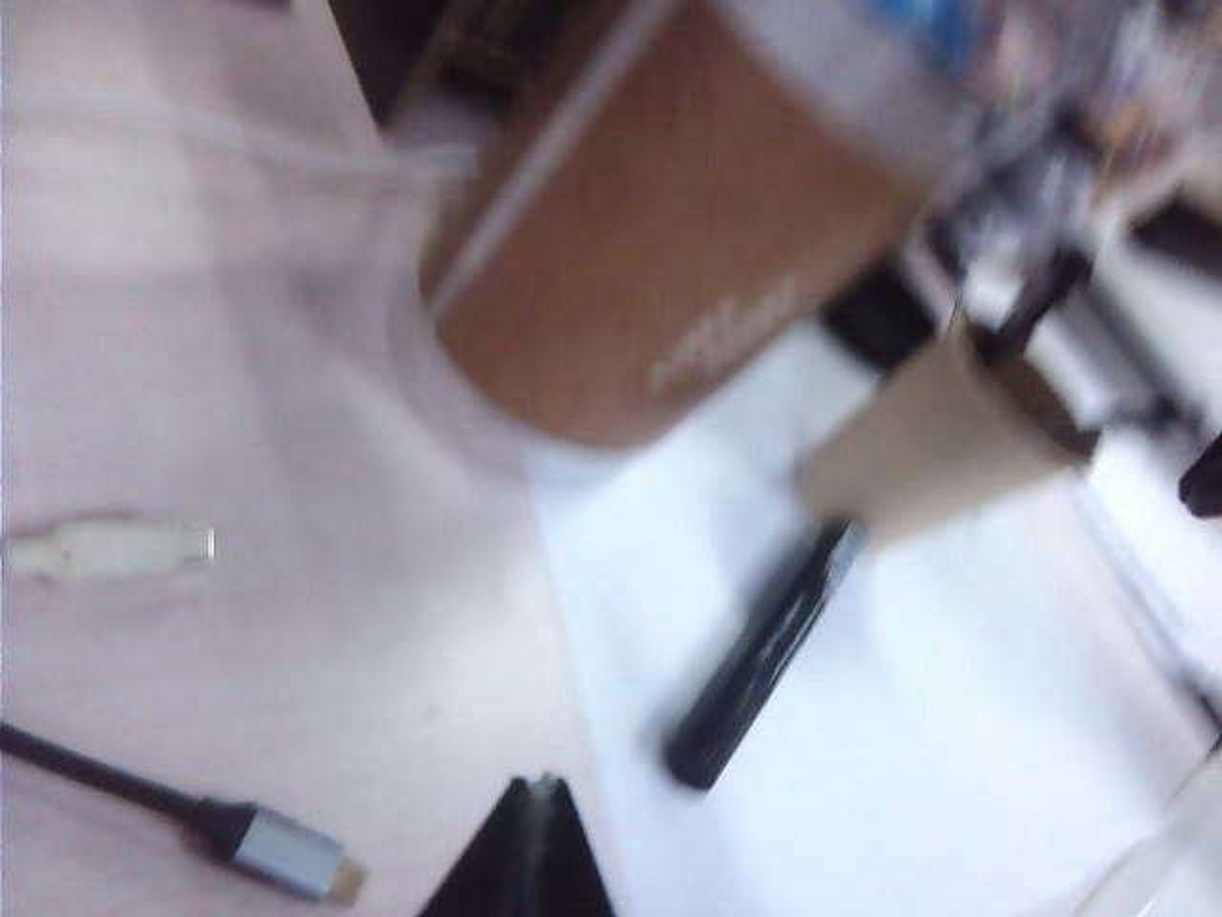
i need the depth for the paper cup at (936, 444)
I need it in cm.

30.9

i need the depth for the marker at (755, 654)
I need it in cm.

27.8

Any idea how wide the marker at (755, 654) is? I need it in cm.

1.8

